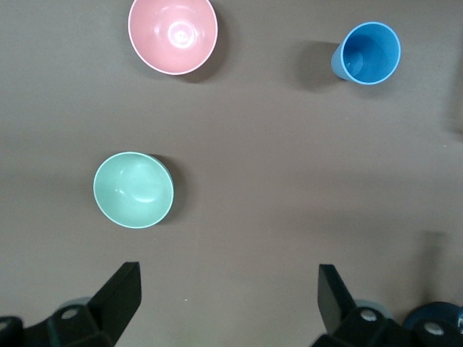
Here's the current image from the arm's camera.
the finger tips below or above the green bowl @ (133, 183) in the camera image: below
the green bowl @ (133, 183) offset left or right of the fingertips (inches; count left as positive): +8.0
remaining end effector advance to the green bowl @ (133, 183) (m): 0.393
